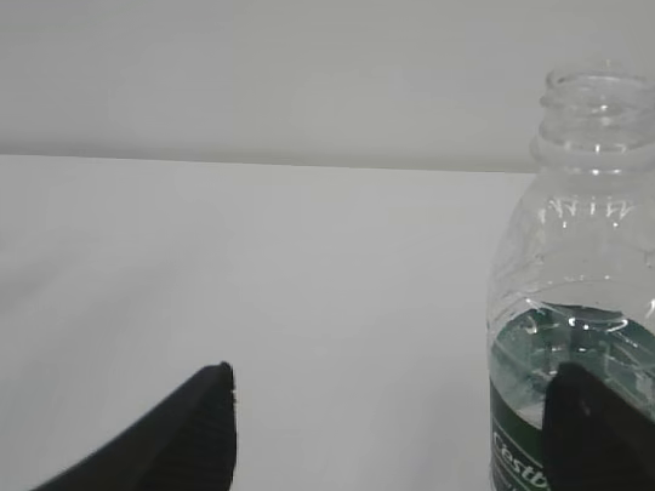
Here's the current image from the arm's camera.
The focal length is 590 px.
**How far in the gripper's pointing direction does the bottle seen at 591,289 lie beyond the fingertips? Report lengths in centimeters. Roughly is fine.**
4 centimeters.

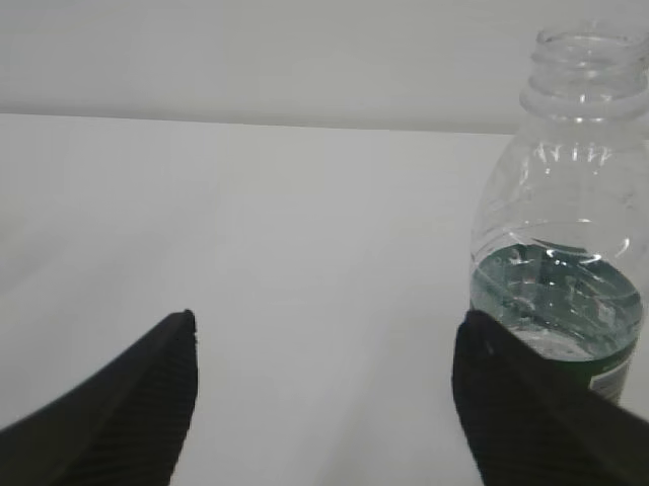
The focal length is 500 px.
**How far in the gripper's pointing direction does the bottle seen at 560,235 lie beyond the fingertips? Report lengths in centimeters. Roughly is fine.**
4 centimeters.

